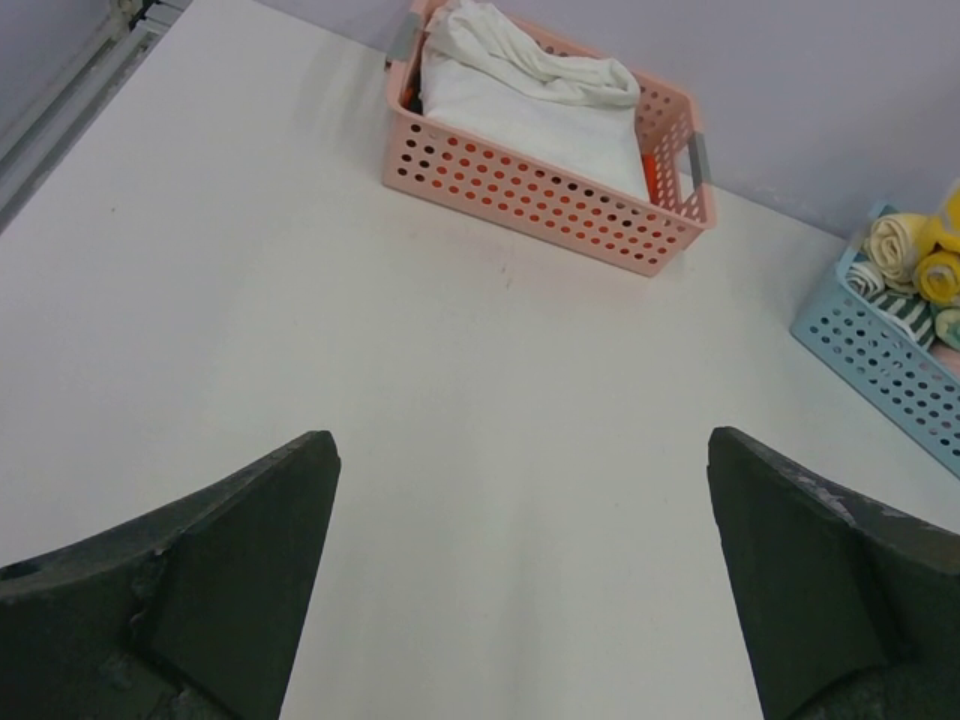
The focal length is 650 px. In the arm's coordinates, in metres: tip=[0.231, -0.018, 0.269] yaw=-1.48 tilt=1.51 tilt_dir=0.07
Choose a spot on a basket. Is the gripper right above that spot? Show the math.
Basket: pixel (543, 198)
Going straight down, the gripper lands at: (352, 663)
Offset right in the picture ≈ 0.098 m
Offset up in the picture ≈ 0.363 m
Picture right, in the arm's axes = (cos(yaw), sin(yaw)) = (cos(-1.48), sin(-1.48)) = (0.091, -0.996)
Picture up, in the arm's axes = (-sin(yaw), cos(yaw)) = (0.996, 0.091)
Move = offset right × picture right + offset up × picture up = 0.098 × (0.091, -0.996) + 0.363 × (0.996, 0.091) = (0.370, -0.065) m
Goal = tip + move = (0.231, -0.018) + (0.370, -0.065) = (0.601, -0.083) m
Distance to move = √(0.370² + (-0.065)²) = 0.376 m
Lined up (within 0.02 m)? 0.376 ≥ 0.02, so no
